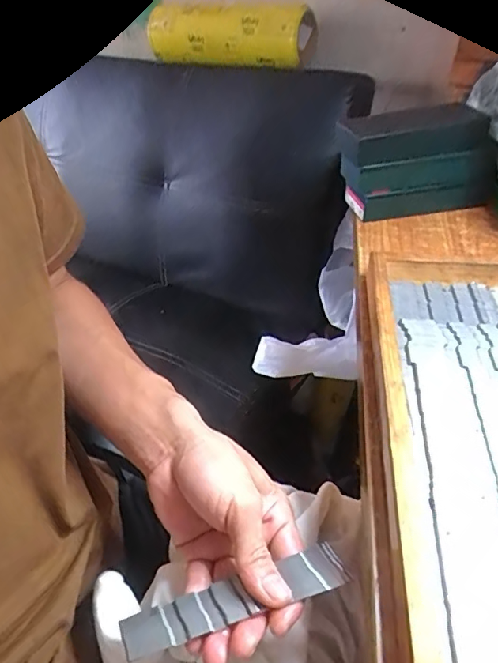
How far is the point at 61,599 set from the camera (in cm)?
32.8

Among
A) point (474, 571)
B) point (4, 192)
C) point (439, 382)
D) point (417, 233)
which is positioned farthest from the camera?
point (417, 233)

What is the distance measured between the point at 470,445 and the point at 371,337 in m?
0.113

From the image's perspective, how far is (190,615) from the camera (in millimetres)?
295

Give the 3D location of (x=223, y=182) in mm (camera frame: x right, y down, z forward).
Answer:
(-53, -309, 997)

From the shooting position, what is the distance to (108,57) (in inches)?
40.86

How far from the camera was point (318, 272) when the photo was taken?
939 mm

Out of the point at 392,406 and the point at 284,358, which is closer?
the point at 392,406

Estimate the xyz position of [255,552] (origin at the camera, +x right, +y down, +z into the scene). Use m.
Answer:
(0.004, 0.137, 0.299)

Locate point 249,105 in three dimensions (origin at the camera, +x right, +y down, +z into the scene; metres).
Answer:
(0.001, -0.423, 0.902)

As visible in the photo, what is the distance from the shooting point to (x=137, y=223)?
42.40 inches

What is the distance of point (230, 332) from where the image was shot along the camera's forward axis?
1.010 m

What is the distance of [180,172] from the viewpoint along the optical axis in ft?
3.308

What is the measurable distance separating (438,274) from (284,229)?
57.8cm

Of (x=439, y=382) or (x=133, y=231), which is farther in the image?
(x=133, y=231)

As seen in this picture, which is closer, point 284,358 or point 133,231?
point 284,358

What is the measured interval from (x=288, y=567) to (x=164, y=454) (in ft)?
0.364

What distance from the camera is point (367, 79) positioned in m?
0.832

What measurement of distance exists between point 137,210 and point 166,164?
0.414 feet

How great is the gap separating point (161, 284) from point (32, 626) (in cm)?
81.8

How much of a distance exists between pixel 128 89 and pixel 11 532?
0.957 meters

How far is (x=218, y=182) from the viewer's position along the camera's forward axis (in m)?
0.999

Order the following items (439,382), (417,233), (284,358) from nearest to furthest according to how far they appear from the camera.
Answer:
1. (439,382)
2. (417,233)
3. (284,358)
